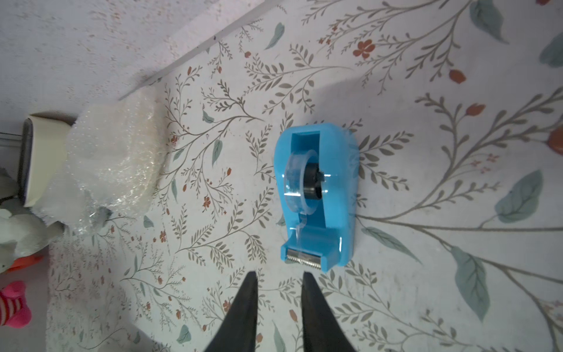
Question: Looking at the gripper, is the blue tape dispenser at [317, 155] off to its left or its right?
(A) right
(B) left
Answer: A

Question: Please report the left/right offset of the bubble wrap at [116, 138] from the gripper.
(A) 0.219 metres right
(B) 0.219 metres left
Answer: B

Question: Along the tool's pointing axis, how far past the tip is the blue tape dispenser at [317, 155]?
(A) 0.066 metres
(B) 0.093 metres
Answer: A

Question: gripper cam: up or down to line up with the blue tape dispenser at [317, 155]?
(A) up
(B) down
Answer: A

Question: fingertips to the bubble wrap at [116, 138], forward component along the gripper's pointing direction only?
(A) 0.188 metres
(B) 0.646 metres
(C) 0.348 metres
Answer: A

